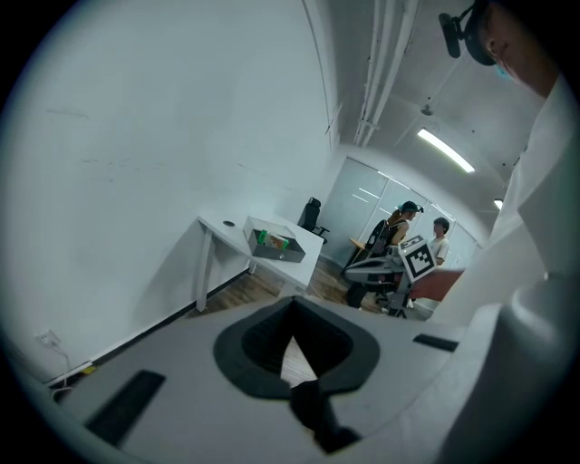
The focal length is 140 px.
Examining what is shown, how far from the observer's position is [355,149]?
8.200 ft

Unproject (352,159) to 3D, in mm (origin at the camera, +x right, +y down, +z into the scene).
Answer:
(1334, -1574, 2578)

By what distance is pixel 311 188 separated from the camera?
7.523 feet

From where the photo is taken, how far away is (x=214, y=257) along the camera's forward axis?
812 mm

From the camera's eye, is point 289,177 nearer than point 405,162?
Yes

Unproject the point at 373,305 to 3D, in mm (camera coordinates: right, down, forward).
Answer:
(1353, 1201, 1870)

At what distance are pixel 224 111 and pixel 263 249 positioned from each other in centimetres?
55.1

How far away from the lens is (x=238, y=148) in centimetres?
56.6

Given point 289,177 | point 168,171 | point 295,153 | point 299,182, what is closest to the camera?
point 168,171

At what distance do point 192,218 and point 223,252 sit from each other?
40.6 centimetres

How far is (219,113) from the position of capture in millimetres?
377

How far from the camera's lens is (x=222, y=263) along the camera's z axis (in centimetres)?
93.5

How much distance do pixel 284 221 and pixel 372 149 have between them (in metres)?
2.693

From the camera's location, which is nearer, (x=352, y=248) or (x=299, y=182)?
(x=299, y=182)

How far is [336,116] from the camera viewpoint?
5.115 ft

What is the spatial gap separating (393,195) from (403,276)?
306.9 centimetres

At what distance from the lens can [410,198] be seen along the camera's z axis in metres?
2.311

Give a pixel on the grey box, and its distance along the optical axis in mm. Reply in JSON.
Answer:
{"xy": [281, 254], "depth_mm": 525}
